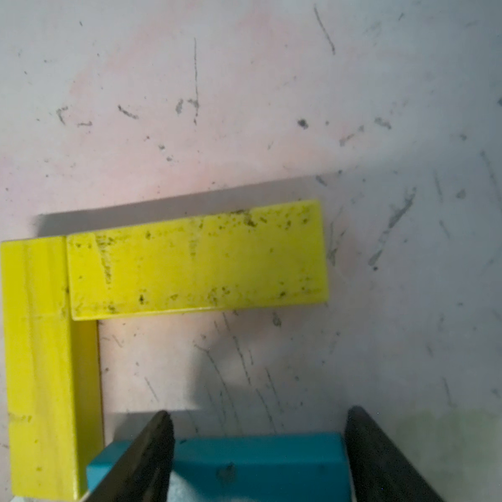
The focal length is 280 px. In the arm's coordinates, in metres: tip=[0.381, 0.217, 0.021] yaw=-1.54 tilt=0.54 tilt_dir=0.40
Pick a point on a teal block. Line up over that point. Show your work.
Teal block: pixel (259, 469)
Where the gripper would land: (258, 407)
Error right in the picture: about 0.003 m
Error up in the picture: about -0.011 m
Picture right, in the arm's axes = (cos(yaw), sin(yaw)) = (cos(-1.54), sin(-1.54)) = (0.031, -1.000)
Picture up, in the arm's axes = (-sin(yaw), cos(yaw)) = (1.000, 0.031)
Move = error right * picture right + error up * picture up = 0.003 * (0.031, -1.000) + (-0.011) * (1.000, 0.031) = (-0.011, -0.003) m
Goal = tip + move = (0.381, 0.217) + (-0.011, -0.003) = (0.370, 0.214) m
Distance to move = sqrt((-0.011)^2 + (-0.003)^2) = 0.011 m
Lined up before the move (within 0.02 m)? 0.011 < 0.02, so yes
